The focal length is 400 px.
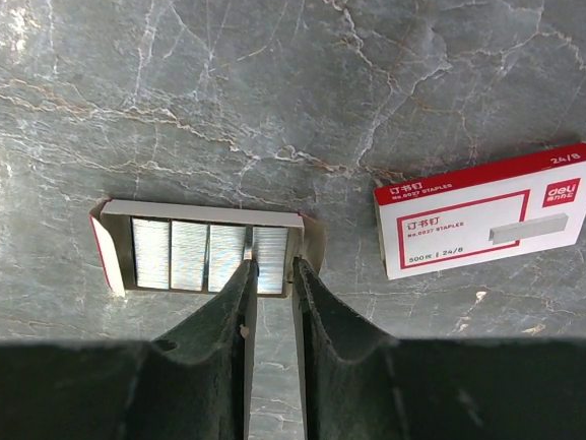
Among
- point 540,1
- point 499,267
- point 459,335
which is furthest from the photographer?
point 459,335

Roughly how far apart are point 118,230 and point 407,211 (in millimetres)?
98

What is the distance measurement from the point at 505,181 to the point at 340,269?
0.069 m

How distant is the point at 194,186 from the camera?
0.437ft

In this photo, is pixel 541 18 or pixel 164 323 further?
pixel 164 323

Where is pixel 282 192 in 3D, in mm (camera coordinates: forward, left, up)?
(137, 4, 9)

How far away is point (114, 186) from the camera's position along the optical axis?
0.131 meters

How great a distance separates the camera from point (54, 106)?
4.39 inches

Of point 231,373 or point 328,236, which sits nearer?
point 231,373

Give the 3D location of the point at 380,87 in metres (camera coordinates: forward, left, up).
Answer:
(0.114, -0.025, 0.038)

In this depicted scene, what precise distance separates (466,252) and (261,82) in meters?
0.094

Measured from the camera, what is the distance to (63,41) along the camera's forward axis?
0.328 feet

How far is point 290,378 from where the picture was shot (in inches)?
8.86

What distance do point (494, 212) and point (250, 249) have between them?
0.277 ft

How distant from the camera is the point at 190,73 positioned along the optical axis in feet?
0.354

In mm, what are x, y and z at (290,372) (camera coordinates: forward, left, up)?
(221, 1, -85)

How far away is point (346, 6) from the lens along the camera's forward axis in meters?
0.099

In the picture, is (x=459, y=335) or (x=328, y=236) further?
(x=459, y=335)

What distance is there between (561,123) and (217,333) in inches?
4.75

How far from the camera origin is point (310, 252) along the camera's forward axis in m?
0.155

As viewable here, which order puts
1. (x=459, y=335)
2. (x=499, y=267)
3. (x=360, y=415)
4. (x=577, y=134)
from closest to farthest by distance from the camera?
1. (x=360, y=415)
2. (x=577, y=134)
3. (x=499, y=267)
4. (x=459, y=335)

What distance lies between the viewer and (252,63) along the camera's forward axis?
0.351ft

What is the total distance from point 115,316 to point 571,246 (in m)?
0.198
